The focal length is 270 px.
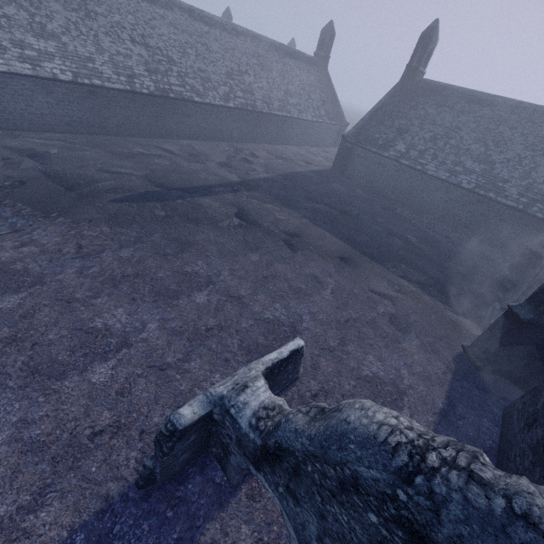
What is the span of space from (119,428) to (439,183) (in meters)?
25.0

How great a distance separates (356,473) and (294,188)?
744 inches

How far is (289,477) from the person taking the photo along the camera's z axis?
3.43m

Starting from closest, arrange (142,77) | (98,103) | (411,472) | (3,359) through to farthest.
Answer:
(411,472)
(3,359)
(98,103)
(142,77)

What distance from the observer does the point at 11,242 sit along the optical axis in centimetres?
855

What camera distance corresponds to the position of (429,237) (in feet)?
60.0

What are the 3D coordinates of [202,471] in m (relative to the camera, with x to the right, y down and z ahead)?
(-1.29, 3.71, 5.07)

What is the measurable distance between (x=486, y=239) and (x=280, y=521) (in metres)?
23.3

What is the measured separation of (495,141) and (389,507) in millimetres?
27476

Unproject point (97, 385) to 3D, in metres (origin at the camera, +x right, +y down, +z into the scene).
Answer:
(-3.74, 2.43, 5.82)

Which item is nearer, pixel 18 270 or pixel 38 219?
pixel 18 270

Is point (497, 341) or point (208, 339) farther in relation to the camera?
point (497, 341)

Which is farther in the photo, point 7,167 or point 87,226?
point 7,167

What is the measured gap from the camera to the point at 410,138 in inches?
922

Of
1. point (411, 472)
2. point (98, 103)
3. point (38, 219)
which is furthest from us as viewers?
point (98, 103)

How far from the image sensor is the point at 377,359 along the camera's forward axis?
8.34 metres

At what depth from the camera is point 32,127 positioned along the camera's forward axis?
16438 mm

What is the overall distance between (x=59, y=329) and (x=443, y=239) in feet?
69.2

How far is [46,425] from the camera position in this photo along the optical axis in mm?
5047

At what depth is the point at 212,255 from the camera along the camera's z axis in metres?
10.6

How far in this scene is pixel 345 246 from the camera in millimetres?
14133

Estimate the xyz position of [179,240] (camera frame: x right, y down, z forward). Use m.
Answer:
(-3.68, -1.24, 10.85)

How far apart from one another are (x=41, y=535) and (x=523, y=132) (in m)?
31.5
